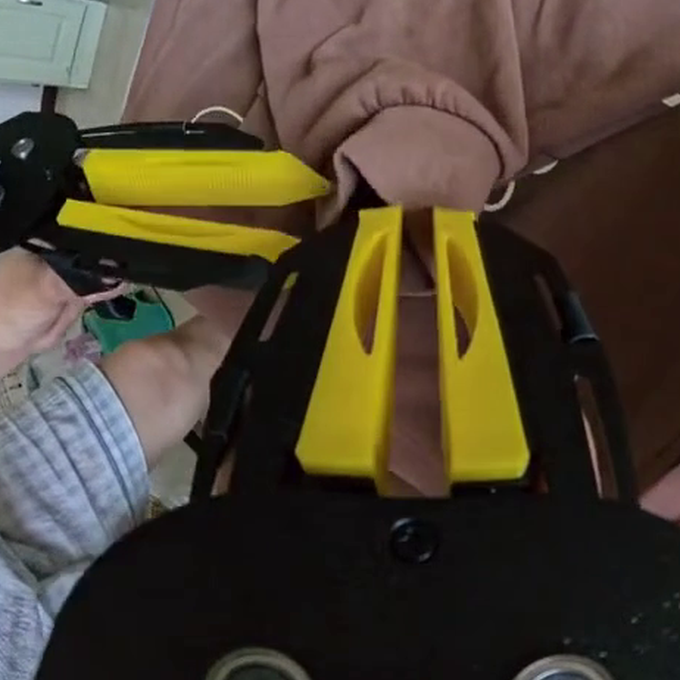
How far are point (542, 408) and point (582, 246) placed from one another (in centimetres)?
13.3

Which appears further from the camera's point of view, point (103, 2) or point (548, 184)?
point (103, 2)

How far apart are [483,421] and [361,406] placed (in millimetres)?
21

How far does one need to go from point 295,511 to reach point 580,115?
0.596 ft

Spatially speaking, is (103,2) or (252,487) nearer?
(252,487)

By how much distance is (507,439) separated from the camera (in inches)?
2.55

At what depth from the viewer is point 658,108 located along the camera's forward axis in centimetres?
12.1

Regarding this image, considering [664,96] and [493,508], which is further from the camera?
[664,96]

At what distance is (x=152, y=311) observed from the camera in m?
1.321

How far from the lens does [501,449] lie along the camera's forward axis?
0.064 metres

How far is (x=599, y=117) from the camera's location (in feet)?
0.442

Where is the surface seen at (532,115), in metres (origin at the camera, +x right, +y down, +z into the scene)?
(0.085, -0.098, 0.151)

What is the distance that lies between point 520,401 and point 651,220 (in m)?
0.138

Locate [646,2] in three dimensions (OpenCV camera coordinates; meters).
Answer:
(0.129, -0.138, 0.101)

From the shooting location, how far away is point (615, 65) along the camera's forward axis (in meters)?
0.122

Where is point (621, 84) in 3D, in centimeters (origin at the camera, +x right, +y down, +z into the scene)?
(11.9, -10.4, 12.3)

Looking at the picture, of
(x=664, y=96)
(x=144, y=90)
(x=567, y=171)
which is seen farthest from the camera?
(x=144, y=90)

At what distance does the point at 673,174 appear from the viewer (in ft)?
0.419

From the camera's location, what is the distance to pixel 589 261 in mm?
162

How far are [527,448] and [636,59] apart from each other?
17.1cm

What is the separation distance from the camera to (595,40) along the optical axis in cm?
12.2

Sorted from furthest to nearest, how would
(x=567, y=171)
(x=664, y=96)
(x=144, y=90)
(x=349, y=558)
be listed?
(x=144, y=90) > (x=567, y=171) > (x=664, y=96) > (x=349, y=558)
